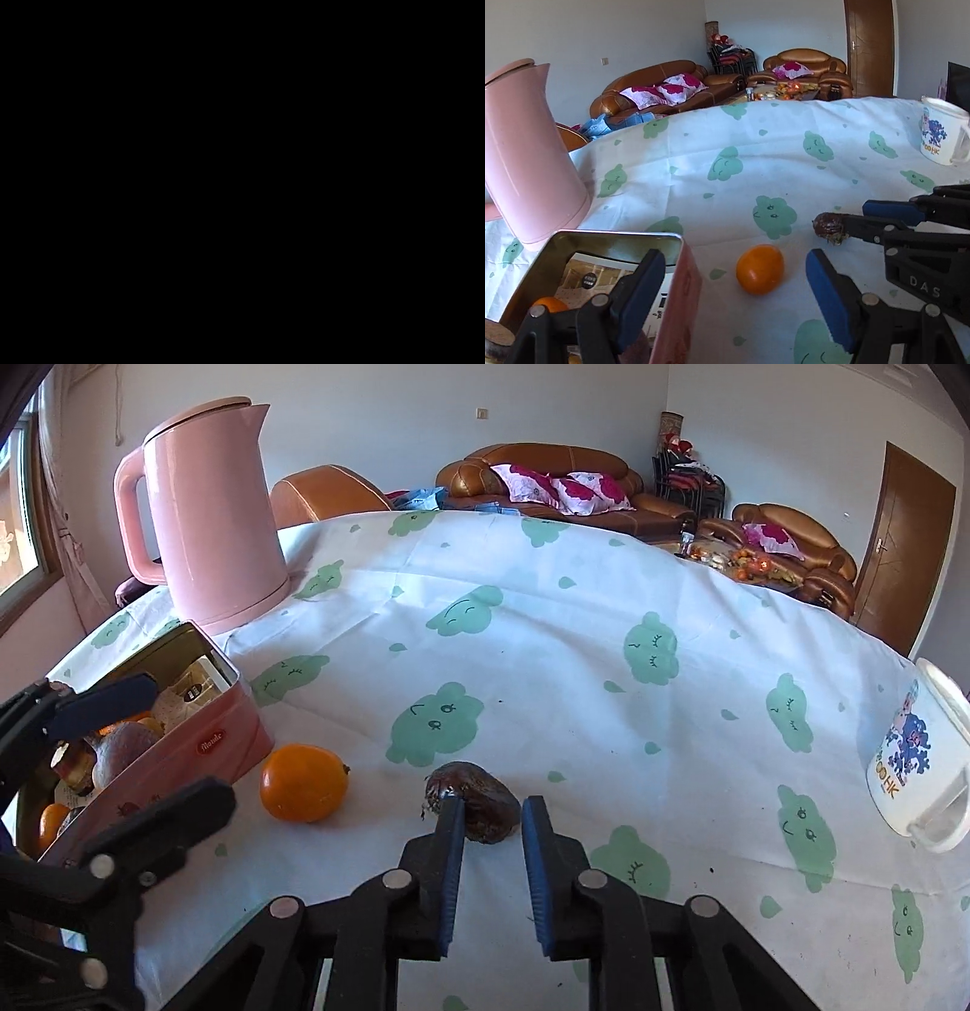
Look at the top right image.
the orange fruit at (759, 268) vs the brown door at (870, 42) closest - The orange fruit.
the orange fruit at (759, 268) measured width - 0.04m.
